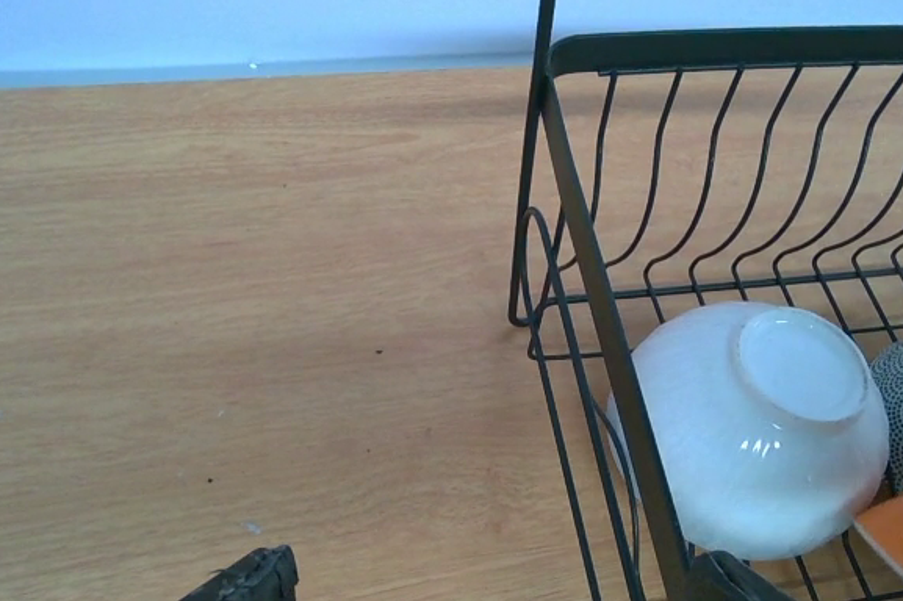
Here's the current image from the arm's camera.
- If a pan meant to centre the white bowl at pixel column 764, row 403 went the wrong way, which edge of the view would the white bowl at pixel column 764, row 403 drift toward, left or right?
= right
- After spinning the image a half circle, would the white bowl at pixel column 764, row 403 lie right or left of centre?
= left
